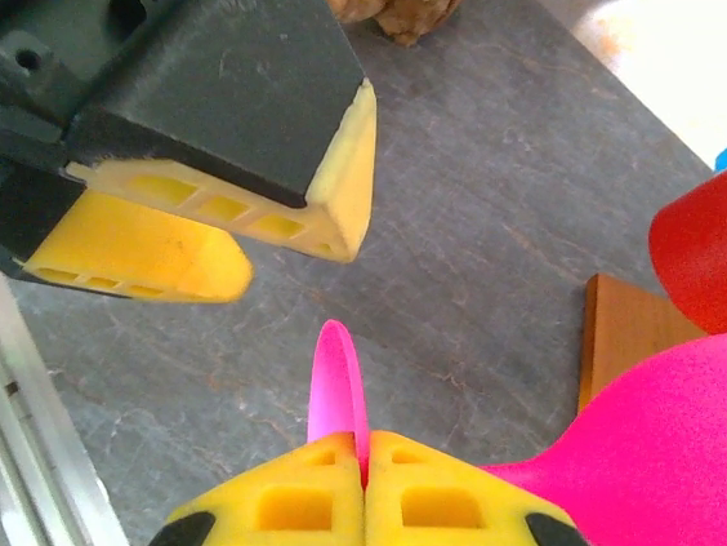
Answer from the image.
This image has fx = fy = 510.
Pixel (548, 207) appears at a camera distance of 50.8 centimetres.
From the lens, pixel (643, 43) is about 60.7 centimetres away.
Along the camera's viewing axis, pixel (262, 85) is 8.7 centimetres out.
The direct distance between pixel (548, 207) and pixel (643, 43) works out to 28.4 centimetres.
